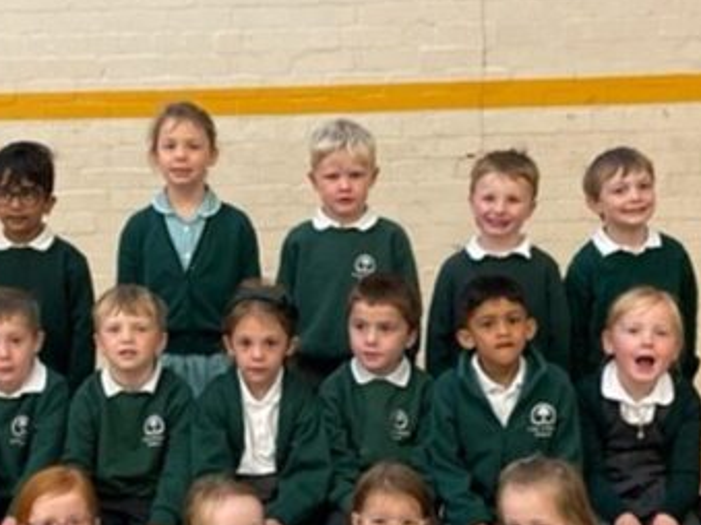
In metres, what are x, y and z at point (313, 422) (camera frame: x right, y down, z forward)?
(-0.11, 0.48, 3.58)

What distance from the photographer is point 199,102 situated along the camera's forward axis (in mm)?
5851

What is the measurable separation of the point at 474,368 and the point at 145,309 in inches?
38.3

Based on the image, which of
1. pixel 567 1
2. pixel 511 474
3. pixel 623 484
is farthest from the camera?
pixel 567 1

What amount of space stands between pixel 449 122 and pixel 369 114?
1.27 ft

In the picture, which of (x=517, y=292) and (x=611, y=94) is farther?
(x=611, y=94)

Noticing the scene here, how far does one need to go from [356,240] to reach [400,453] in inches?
32.9

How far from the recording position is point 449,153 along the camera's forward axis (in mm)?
5913

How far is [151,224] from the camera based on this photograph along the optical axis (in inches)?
163

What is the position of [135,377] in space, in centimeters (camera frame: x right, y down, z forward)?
(-64, 34, 355)

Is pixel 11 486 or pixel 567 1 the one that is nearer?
pixel 11 486

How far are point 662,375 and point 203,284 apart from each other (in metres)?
1.53

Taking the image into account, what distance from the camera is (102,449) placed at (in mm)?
3543

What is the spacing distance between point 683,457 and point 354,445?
95 cm

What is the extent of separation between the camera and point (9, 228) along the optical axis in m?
4.10

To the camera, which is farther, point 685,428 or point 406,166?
point 406,166

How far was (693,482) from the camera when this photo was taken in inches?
140

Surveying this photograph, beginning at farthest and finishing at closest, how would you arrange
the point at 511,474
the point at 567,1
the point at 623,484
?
the point at 567,1 → the point at 623,484 → the point at 511,474

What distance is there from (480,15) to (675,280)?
2237 millimetres

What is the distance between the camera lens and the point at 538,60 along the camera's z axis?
590cm

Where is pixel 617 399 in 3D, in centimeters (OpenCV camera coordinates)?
(77, 40, 357)

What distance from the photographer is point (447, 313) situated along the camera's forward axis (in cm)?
398

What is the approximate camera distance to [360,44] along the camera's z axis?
584 cm
